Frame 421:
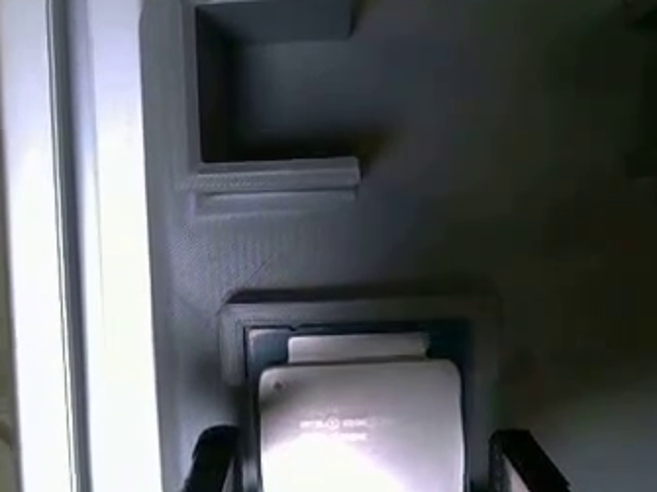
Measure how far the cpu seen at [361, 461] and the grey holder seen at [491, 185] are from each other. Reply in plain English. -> I'd say 65mm.
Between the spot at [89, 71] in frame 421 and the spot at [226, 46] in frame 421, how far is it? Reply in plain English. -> It comes to 38mm.
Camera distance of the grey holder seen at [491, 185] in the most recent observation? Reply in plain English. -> Maybe 171mm.
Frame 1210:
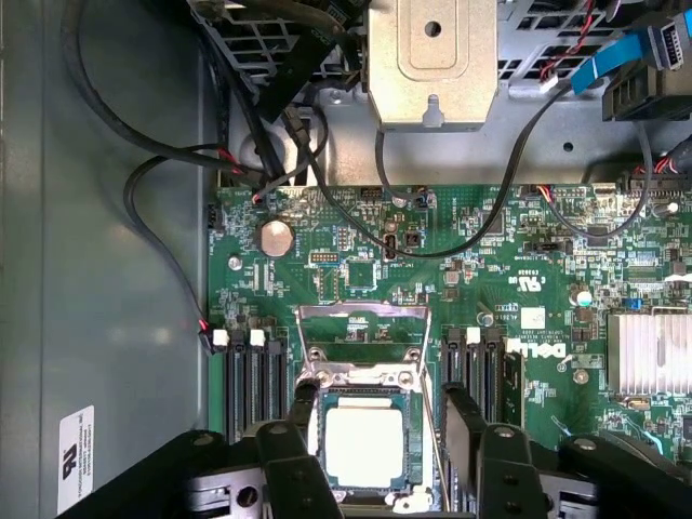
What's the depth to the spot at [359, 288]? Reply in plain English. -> Maybe 245mm.
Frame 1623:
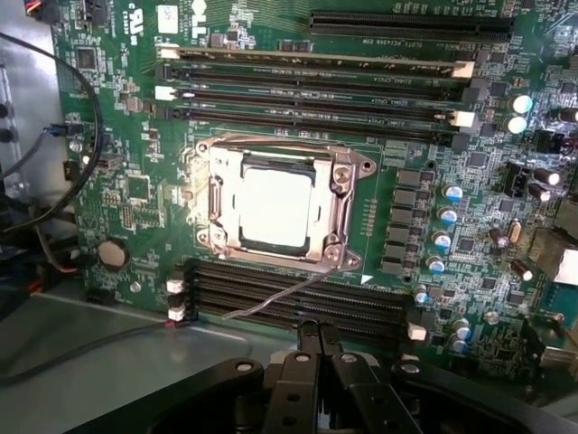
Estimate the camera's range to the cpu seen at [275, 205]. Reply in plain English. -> Its depth is about 202mm.
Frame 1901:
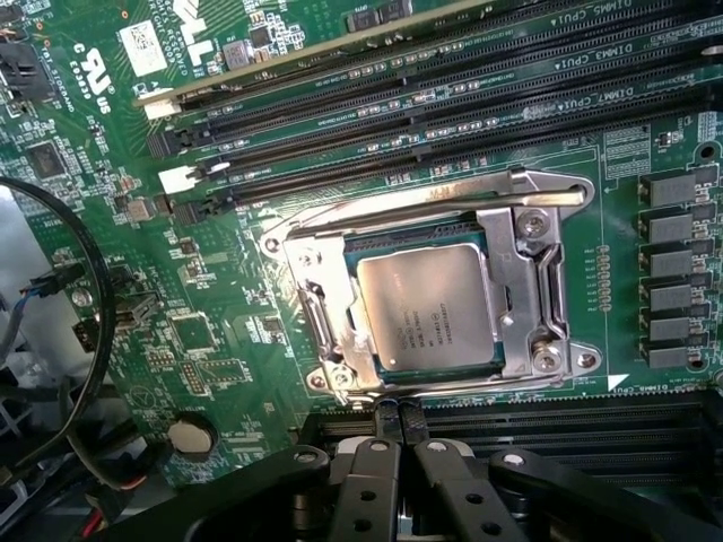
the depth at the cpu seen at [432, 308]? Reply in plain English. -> Roughly 140mm from the viewpoint.
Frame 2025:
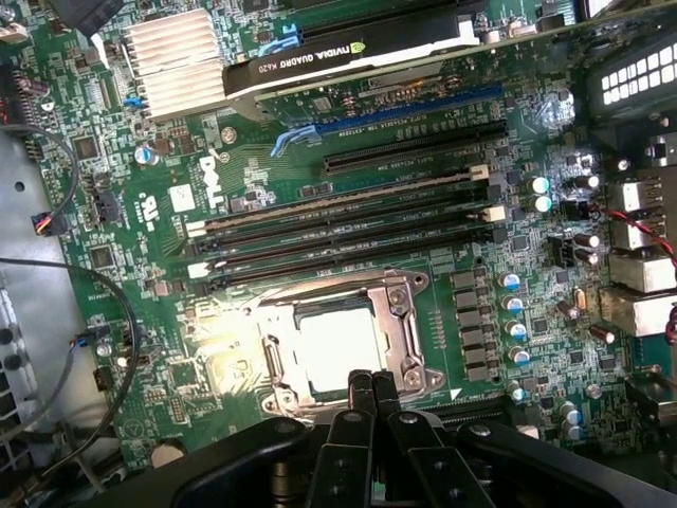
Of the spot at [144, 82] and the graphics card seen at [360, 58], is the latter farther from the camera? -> No.
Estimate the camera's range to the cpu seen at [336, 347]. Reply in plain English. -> It's 222mm away.
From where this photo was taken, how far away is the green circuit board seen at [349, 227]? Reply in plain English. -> It's about 218mm away.
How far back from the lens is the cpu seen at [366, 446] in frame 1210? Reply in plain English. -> Somewhere near 236mm.
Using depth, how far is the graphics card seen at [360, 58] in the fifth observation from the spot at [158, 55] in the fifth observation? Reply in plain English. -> I get 119mm.
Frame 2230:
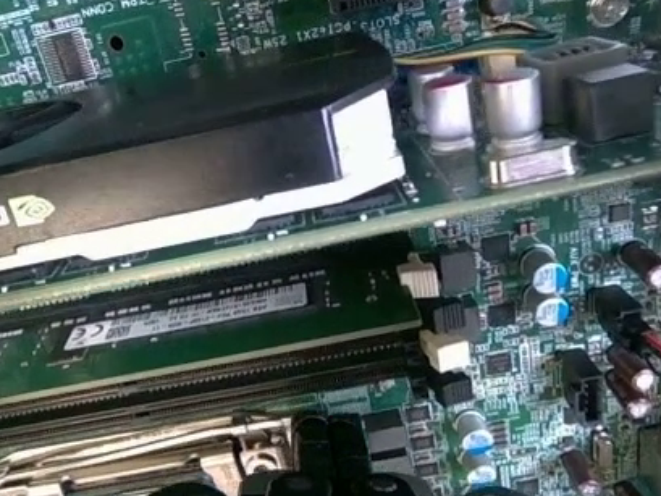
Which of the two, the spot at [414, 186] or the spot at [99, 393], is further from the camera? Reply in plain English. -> The farther one is the spot at [99, 393].
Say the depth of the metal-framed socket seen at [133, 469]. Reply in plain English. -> Maybe 169mm.
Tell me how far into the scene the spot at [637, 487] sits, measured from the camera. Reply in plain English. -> 191mm.
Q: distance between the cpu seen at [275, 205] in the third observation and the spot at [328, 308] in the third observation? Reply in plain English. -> About 73mm, straight-line.
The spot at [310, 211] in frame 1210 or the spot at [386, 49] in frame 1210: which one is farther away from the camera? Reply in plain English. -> Probably the spot at [310, 211] in frame 1210.
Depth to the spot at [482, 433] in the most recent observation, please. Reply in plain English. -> The spot at [482, 433] in the most recent observation sits about 169mm away.
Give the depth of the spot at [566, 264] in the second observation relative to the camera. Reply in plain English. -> Around 239mm.
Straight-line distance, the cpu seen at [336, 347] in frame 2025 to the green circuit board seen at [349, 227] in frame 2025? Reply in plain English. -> Around 64mm.
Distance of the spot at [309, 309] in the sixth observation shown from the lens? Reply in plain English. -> Close to 131mm.
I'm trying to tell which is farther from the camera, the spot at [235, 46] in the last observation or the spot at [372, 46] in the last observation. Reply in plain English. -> It's the spot at [235, 46] in the last observation.
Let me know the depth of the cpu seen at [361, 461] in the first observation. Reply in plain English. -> 159mm.
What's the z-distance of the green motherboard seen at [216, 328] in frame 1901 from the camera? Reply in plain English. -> Maybe 171mm.
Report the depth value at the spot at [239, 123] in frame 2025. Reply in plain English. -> Somewhere near 215mm.
